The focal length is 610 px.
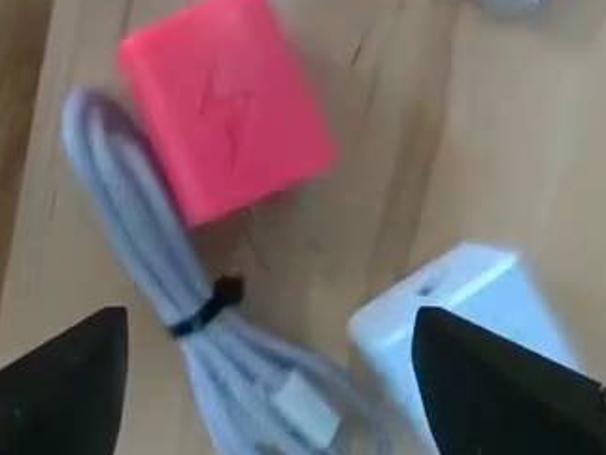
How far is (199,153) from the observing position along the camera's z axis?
11.5 cm

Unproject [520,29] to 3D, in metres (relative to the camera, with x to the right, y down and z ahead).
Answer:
(0.054, -0.050, 0.163)

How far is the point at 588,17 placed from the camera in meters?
0.166

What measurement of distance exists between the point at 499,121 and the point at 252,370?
0.295ft

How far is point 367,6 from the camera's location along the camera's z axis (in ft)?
0.508

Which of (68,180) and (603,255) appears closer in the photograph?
(68,180)

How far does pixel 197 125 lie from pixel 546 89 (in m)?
0.098

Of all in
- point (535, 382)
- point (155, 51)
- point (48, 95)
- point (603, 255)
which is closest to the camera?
point (535, 382)

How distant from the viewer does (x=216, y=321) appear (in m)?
0.135

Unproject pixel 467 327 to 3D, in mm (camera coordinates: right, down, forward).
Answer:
(25, 16, 99)

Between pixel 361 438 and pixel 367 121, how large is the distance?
0.273ft

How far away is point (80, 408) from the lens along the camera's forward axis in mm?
76

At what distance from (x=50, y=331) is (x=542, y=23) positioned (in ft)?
0.483

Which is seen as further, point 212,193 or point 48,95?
point 48,95

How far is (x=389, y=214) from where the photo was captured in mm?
161

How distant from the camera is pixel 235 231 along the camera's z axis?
15.3 centimetres

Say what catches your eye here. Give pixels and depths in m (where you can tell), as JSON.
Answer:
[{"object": "coiled grey-white cable", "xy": [187, 323]}, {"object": "white cube", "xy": [508, 304], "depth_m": 0.136}, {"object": "pink cube", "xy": [225, 106], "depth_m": 0.115}]

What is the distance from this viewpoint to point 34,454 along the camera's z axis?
6.2cm
